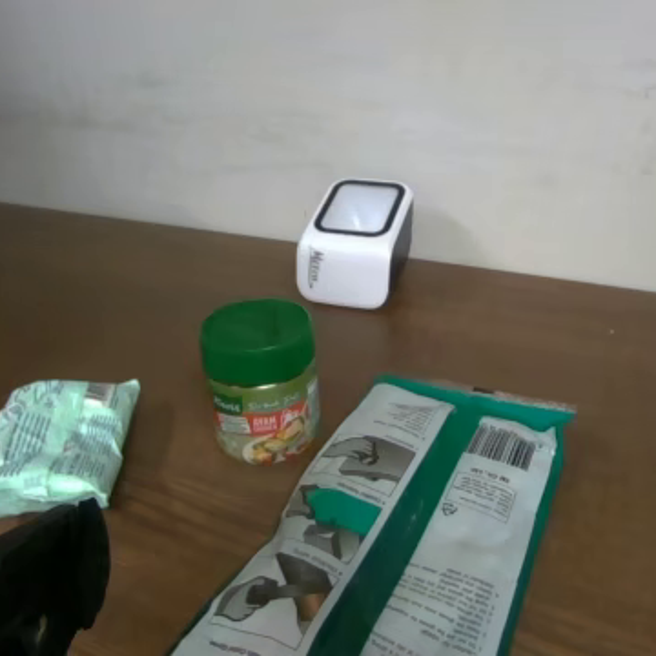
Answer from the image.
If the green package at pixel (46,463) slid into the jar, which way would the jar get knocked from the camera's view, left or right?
right

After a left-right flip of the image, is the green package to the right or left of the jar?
right

